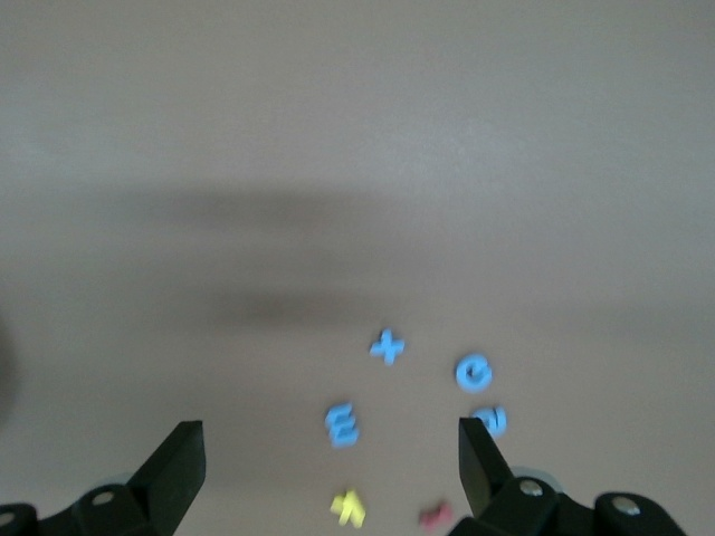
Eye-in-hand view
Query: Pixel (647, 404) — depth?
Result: ~41.2 centimeters
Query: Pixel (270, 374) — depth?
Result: ~41.2 centimeters
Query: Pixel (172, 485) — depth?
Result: ~12.4 centimeters
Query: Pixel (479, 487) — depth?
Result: ~12.2 centimeters
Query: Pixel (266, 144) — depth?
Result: ~36.8 centimeters
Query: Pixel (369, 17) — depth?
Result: ~34.6 centimeters
